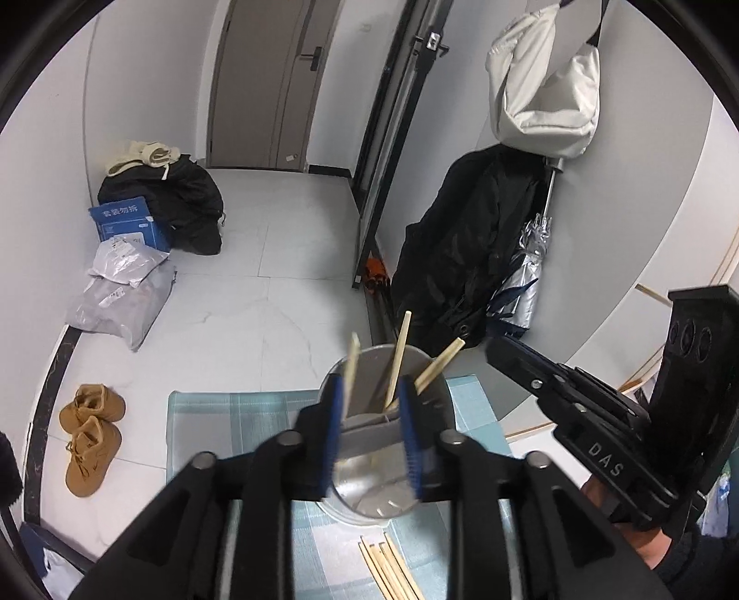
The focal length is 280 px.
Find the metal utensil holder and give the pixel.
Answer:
(370, 462)

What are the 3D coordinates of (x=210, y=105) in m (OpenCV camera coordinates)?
(-1.213, -1.603, 1.479)

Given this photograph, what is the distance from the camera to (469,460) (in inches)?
2.56

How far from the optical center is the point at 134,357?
0.684 metres

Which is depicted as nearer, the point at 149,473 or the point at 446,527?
the point at 446,527

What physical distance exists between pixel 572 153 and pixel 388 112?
154.2cm

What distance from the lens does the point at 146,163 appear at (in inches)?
28.19

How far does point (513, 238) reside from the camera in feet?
1.352

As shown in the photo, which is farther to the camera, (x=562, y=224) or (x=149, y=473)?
(x=149, y=473)

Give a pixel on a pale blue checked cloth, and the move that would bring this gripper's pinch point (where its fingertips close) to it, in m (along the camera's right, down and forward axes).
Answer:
[231,411], offset (-0.165, 0.081, 0.170)

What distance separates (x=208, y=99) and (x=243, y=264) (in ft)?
5.249

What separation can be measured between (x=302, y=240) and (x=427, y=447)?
1403 millimetres

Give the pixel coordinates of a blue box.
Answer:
[130,226]

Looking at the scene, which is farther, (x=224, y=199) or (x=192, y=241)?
(x=224, y=199)

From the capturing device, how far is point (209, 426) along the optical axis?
277 mm

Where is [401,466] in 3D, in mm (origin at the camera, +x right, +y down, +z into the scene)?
(26, 122, 206)

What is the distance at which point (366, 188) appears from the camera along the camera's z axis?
1899mm

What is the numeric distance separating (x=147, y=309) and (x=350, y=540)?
91.7 centimetres

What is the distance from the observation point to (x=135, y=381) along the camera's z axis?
63.6 cm

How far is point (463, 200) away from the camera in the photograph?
1.527 feet
